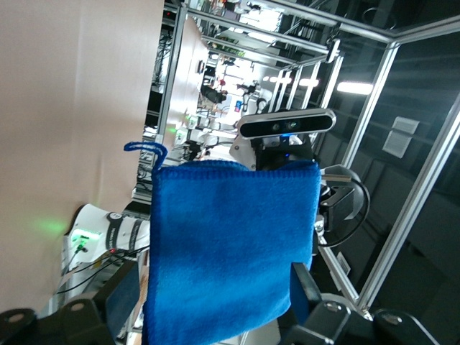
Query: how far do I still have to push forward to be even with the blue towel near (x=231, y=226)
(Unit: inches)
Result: 0.2 inches.
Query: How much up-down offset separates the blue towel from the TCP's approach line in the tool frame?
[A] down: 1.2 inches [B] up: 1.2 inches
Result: [B] up: 1.2 inches
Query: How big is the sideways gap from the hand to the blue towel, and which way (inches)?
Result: Right: 0.4 inches.
